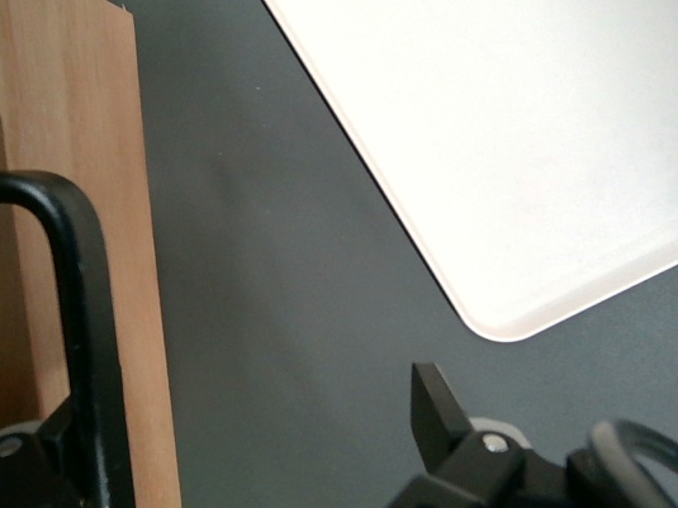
Q: lateral offset of the thin black bar handle at column 72, row 279 from the end effector's fingertips. Round it.
That's 4 centimetres left.

Camera distance of the thin black bar handle at column 72, row 279? Round it.
Its depth is about 11 centimetres.

